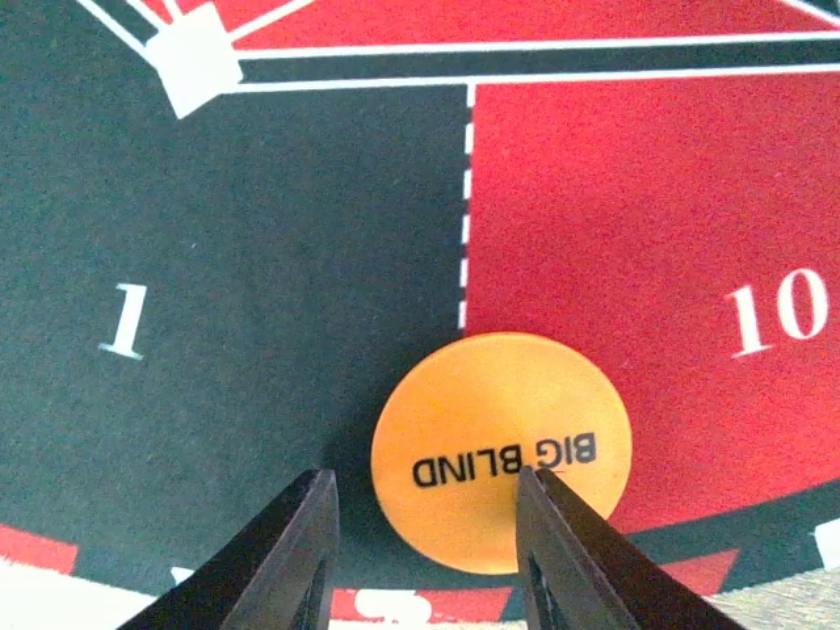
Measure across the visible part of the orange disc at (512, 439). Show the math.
Actual size ≈ 4.8 cm
Opposite edges: (385, 515), (609, 382)
Size in the image = √((609 − 385)² + (515 − 382)²) = 261 px
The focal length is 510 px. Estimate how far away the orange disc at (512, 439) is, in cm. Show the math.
Depth = focal length × actual size ÷ size in the image = 510 × 4.8 ÷ 261 = 9.4 cm
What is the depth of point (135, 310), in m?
0.090
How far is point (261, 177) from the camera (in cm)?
8.6
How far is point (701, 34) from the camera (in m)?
0.085
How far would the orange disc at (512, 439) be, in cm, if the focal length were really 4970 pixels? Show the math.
Depth = focal length × actual size ÷ size in the image = 4970 × 4.8 ÷ 261 = 91.4 cm
